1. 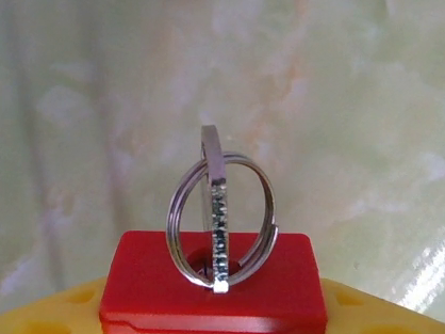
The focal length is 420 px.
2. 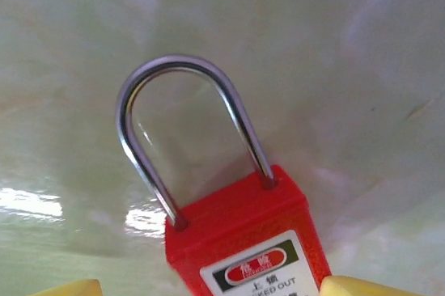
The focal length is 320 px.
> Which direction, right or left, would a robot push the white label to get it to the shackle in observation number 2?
left
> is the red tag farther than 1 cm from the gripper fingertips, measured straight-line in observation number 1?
yes
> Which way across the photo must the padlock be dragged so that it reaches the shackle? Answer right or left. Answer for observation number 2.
left
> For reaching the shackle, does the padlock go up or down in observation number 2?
up
